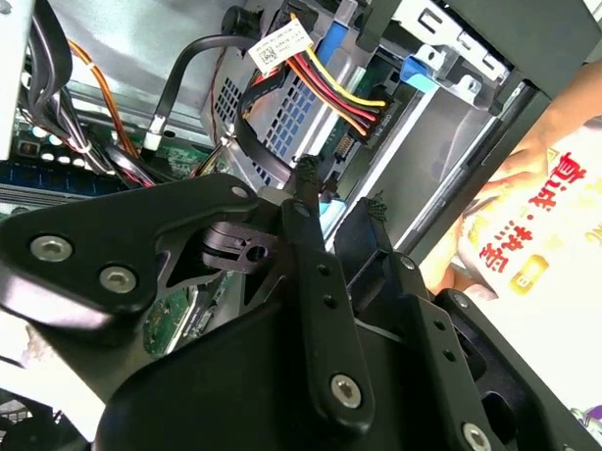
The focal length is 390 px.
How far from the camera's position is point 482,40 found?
0.525 feet

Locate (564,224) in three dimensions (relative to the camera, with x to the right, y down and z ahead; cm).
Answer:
(43.3, -0.2, 63.0)

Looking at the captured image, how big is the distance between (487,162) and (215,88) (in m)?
0.188

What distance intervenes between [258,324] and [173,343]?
28.5 centimetres

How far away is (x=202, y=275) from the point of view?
0.111m

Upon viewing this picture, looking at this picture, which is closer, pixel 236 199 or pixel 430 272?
pixel 236 199

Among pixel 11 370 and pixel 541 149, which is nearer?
pixel 11 370

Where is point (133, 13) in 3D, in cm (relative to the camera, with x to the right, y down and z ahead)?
(-10.5, -13.3, 24.3)

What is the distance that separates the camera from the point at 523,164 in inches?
17.00

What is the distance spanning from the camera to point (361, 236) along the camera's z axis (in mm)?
140

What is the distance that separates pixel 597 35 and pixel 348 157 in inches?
5.22

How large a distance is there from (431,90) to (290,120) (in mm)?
72

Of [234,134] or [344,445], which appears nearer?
[344,445]

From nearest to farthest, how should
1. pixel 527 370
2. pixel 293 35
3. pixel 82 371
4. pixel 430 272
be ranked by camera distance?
1. pixel 82 371
2. pixel 527 370
3. pixel 293 35
4. pixel 430 272

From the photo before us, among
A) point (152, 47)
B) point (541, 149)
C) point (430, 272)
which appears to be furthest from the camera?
point (430, 272)

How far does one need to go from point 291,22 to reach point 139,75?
0.154m

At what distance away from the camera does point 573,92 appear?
0.516 metres

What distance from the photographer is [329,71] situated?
0.184 m

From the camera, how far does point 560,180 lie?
63.1 cm

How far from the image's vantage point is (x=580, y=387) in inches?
27.12

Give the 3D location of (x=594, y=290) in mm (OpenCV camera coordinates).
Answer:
(477, 106, 621)

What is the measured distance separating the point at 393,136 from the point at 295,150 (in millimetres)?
50

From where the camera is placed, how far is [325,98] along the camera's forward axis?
6.54 inches
